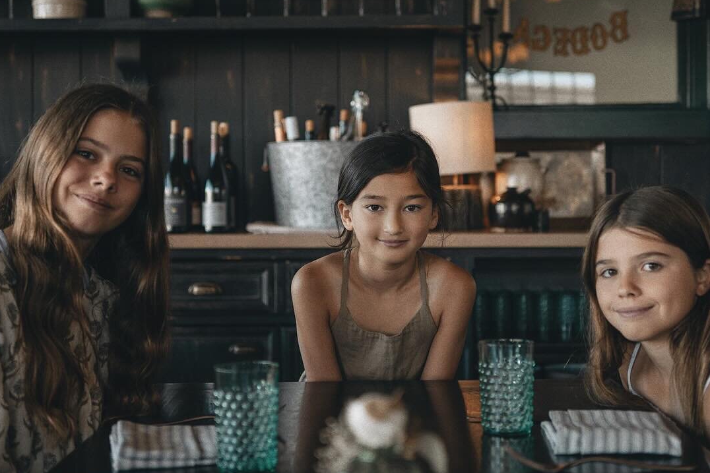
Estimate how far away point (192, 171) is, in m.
3.816
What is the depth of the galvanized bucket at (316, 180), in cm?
339.8
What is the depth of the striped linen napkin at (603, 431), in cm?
121.0
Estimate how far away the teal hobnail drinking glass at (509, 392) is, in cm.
132.1
